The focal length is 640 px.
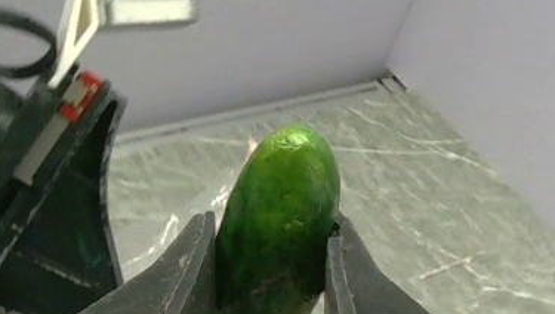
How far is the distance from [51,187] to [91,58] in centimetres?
47.6

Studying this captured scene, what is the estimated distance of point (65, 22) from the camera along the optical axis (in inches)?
10.47

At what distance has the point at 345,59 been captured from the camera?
94.9cm

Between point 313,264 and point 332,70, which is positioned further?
point 332,70

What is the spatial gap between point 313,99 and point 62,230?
658 mm

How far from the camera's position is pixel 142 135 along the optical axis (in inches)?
30.93

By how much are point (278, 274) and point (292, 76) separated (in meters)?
0.793

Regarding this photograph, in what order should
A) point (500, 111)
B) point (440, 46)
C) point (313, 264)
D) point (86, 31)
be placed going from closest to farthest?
1. point (313, 264)
2. point (86, 31)
3. point (500, 111)
4. point (440, 46)

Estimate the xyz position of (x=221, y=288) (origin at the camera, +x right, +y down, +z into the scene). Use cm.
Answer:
(-1.2, 2.7, 13.5)

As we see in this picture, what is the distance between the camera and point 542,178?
2.675ft

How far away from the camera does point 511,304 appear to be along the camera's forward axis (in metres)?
0.709

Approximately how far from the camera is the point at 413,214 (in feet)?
2.554

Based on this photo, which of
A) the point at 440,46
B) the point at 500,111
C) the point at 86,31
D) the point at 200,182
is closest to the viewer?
the point at 86,31

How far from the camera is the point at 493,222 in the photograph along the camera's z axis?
798 mm

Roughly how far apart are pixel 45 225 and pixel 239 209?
16.7cm

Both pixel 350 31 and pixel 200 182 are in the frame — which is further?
pixel 350 31

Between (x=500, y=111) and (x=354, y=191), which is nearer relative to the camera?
(x=354, y=191)

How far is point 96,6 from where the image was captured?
260 mm

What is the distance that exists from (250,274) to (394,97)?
0.838 metres

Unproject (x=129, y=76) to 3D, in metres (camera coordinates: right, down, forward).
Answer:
(-0.173, -0.095, 0.757)

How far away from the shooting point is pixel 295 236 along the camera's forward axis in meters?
0.126

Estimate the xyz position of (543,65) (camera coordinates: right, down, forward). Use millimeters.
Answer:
(328, -112, 777)
